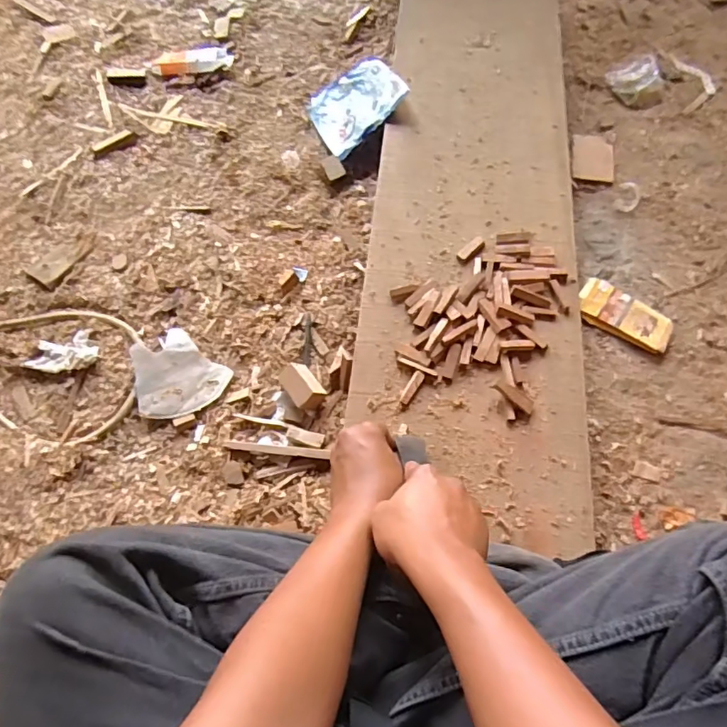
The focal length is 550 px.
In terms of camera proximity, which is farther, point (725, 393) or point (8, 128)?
point (8, 128)

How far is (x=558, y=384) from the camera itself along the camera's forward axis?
2.151 ft

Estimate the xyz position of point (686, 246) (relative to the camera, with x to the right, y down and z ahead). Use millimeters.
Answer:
(460, -167, 781)

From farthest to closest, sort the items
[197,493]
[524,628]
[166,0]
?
1. [166,0]
2. [197,493]
3. [524,628]

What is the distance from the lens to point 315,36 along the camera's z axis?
1.026 m

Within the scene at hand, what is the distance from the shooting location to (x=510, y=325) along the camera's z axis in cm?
67.6

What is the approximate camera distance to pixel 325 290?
0.776 m

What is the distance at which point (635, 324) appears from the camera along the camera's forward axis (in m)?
0.711

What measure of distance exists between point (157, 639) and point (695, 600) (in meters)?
0.355

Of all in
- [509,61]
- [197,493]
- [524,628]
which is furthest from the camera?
[509,61]

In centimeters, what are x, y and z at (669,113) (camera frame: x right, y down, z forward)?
(49.9, -40.9, 89.8)

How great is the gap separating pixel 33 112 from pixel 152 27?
0.294 meters

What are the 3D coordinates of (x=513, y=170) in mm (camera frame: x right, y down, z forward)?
(218, -280, 797)

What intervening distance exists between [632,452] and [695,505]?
0.086m

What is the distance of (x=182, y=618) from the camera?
395 mm

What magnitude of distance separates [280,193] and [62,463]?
506mm

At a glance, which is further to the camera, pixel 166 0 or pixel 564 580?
pixel 166 0

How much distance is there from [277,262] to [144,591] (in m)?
0.527

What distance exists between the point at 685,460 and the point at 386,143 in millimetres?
589

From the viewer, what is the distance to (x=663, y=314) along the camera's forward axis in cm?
72.7

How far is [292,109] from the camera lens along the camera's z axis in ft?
3.115

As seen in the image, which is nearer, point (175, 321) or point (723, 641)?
point (723, 641)

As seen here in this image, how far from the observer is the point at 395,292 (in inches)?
28.01
